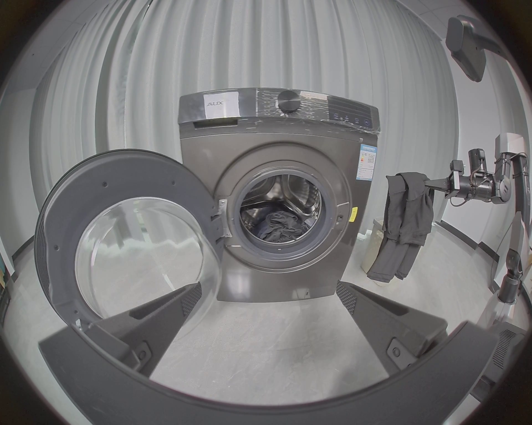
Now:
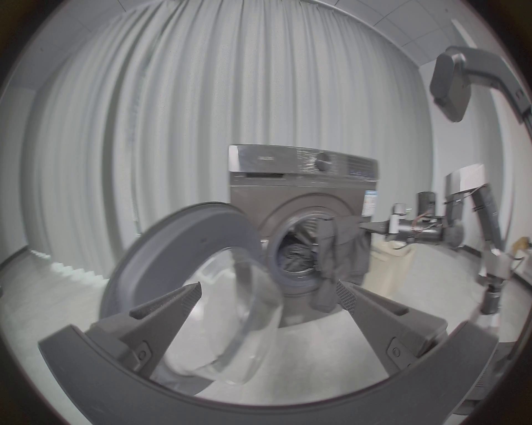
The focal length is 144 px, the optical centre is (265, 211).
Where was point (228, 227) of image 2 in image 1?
[139, 174]
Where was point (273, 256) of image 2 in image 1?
[234, 219]
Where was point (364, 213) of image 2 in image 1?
[360, 174]
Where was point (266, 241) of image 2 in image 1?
[225, 201]
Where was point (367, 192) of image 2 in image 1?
[363, 148]
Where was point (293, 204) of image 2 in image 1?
[254, 157]
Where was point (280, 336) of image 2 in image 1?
[256, 310]
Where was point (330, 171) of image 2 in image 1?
[302, 114]
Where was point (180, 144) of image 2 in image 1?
[166, 111]
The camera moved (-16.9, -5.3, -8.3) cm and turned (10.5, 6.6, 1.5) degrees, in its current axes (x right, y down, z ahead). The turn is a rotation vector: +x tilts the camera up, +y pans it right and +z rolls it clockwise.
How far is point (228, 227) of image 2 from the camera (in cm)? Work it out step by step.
Same point in image 1: (139, 174)
Lens distortion: too large to triangulate
Depth ≈ 25.6 cm
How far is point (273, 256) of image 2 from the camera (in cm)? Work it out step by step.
Same point in image 1: (234, 219)
Lens distortion: small
Corrected for the turn = (234, 219) rotated by (-10.5, -6.6, -1.5) degrees = (216, 248)
Shift in x = 216 - 273 = -57 px
Pixels from centre = 216 - 265 = -49 px
Depth = (focal length * move right - pixels from centre * move ahead) / shift = (144 * (-16.9) - (-49) * (-8.3)) / (-57) = (-2433.6 - 406.7) / (-57) = -2840.3 / (-57) = 49.8 cm
